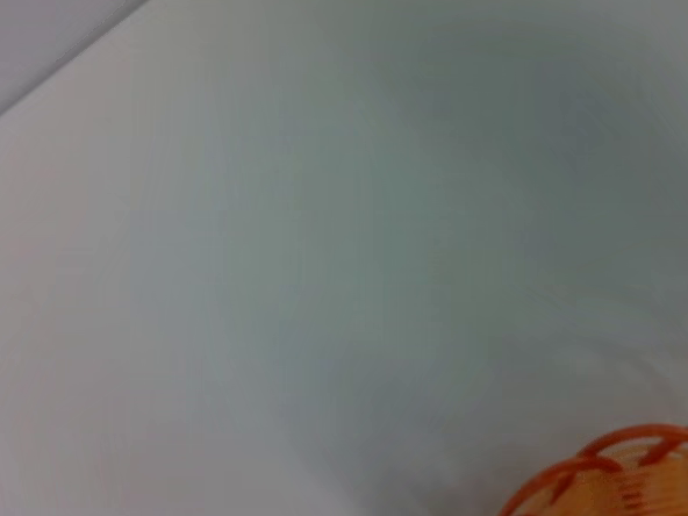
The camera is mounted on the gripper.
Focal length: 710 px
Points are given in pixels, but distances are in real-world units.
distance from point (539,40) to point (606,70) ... 1.1 inches
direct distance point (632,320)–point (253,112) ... 6.1 inches
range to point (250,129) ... 10.6 inches
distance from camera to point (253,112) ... 10.7 inches
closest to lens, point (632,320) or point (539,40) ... Point (632,320)
